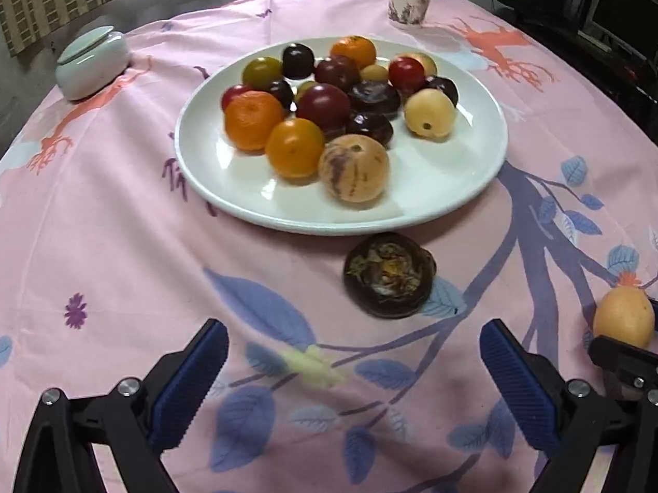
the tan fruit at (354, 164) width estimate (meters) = 0.040
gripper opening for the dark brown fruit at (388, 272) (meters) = 0.045
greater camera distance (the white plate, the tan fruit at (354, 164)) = white plate
